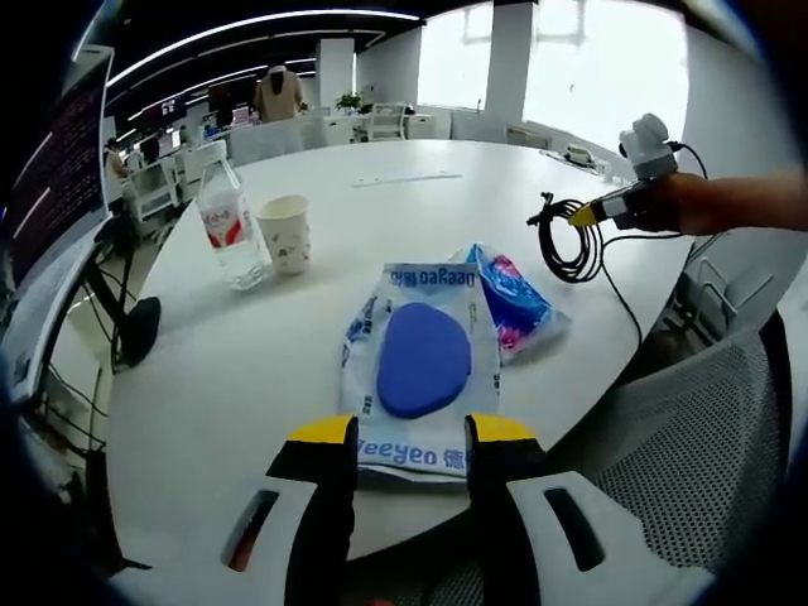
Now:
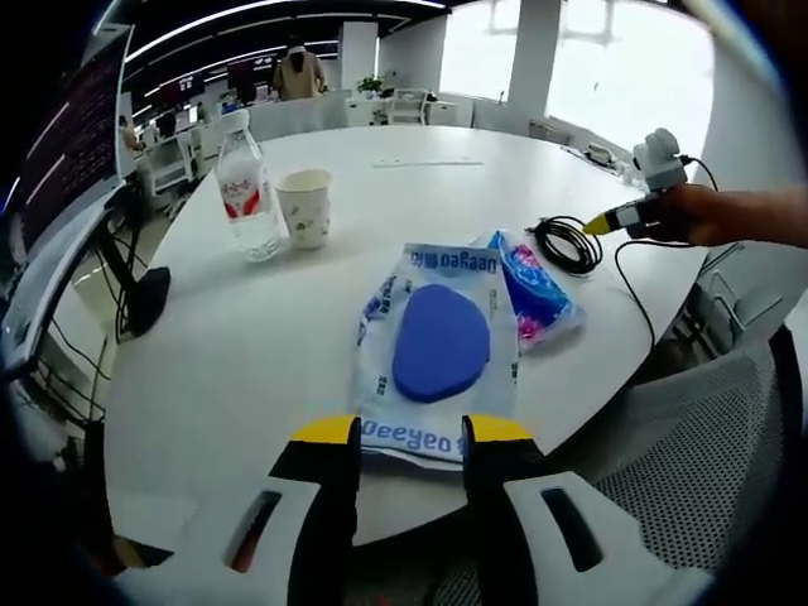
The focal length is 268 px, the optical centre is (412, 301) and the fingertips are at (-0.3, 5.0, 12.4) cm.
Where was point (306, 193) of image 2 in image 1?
[285, 220]
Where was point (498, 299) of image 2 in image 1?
[477, 312]
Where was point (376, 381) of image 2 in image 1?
[362, 401]
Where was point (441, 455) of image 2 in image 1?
[427, 468]
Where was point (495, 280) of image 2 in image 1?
[474, 294]
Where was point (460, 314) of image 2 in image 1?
[440, 330]
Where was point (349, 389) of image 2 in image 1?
[335, 410]
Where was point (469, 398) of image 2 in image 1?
[452, 411]
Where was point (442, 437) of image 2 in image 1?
[428, 451]
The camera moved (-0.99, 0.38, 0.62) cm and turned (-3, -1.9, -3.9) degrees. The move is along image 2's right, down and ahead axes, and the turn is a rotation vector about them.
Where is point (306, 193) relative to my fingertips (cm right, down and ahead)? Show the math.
In image 1: (285, 220)
Lens distortion: too large to triangulate
Depth by eye ≈ 23.7 cm
Right of the camera ≈ -10.6 cm
Down from the camera ≈ -10.7 cm
From the fingertips = (right, down, depth) - fingertips = (-10.6, -10.7, 23.7) - (-0.3, 5.0, 12.4) = (-10.3, -15.7, 11.3) cm
Between the fingers? no
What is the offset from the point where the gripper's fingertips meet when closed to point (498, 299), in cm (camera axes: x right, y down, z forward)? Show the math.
In image 1: (477, 312)
Lens distortion: too large to triangulate
Depth by eye ≈ 23.7 cm
Right of the camera ≈ 7.9 cm
Down from the camera ≈ -0.1 cm
From the fingertips = (right, down, depth) - fingertips = (7.9, -0.1, 23.7) - (-0.3, 5.0, 12.4) = (8.2, -5.1, 11.3) cm
Between the fingers? no
